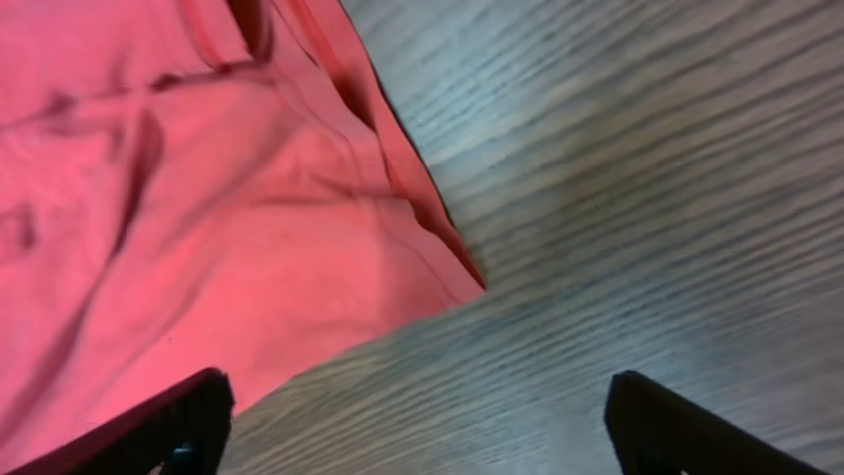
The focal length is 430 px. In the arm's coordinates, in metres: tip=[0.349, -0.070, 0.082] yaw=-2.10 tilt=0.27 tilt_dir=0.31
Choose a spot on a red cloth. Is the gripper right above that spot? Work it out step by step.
Red cloth: pixel (230, 239)
Spot straight below the gripper: (462, 267)
Gap right in the picture ~ -0.111 m
Gap up in the picture ~ 0.006 m
Picture right, in the arm's axes = (cos(yaw), sin(yaw)) = (cos(-2.10), sin(-2.10)) = (-0.505, -0.863)
Picture up, in the arm's axes = (-sin(yaw), cos(yaw)) = (0.863, -0.505)
Move = gap right * picture right + gap up * picture up = -0.111 * (-0.505, -0.863) + 0.006 * (0.863, -0.505) = (0.061, 0.093) m
Goal = tip + move = (0.349, -0.070) + (0.061, 0.093) = (0.410, 0.023) m
Distance to move = sqrt(0.061**2 + 0.093**2) = 0.111 m
Lined up (within 0.02 m)? 0.111 >= 0.02, so no
